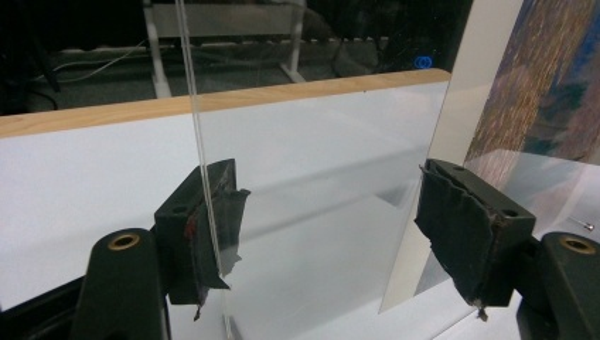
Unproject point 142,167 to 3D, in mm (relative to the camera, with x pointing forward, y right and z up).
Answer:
(276, -143, 2)

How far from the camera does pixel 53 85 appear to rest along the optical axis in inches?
51.55

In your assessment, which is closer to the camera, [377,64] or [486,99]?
[377,64]

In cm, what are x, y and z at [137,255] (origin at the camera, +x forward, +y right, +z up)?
(6.2, -3.3, -1.7)

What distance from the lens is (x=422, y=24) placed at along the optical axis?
75mm

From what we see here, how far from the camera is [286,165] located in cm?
7.7

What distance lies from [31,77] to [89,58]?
0.397 m

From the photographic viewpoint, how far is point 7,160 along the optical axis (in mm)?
260

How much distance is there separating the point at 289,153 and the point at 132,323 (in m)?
0.046

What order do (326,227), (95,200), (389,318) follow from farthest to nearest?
(95,200), (389,318), (326,227)

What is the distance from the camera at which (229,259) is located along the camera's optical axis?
82 millimetres

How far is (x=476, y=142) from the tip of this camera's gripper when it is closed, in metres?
0.056

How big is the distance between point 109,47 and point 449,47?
7.255 ft

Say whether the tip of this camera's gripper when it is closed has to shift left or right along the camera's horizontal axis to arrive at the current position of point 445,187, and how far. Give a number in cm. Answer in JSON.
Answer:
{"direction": "right", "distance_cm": 3.1}

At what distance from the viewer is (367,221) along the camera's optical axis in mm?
100

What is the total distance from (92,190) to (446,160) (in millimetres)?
264

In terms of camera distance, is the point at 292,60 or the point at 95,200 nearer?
the point at 292,60

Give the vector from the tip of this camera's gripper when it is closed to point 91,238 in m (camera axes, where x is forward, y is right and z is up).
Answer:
(0.106, -0.159, -0.047)

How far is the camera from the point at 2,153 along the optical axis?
0.265 m

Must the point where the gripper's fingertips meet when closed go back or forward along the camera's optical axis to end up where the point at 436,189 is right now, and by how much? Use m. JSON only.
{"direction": "back", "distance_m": 0.022}

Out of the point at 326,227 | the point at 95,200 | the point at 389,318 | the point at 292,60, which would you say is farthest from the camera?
the point at 95,200

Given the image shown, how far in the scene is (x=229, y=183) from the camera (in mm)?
73

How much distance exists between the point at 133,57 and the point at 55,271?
1989 millimetres

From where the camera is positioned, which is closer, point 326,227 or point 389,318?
point 326,227

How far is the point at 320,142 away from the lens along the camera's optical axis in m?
0.079

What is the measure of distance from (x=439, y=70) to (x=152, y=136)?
29.5 centimetres

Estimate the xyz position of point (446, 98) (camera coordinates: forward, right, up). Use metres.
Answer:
(0.091, 0.044, 0.021)
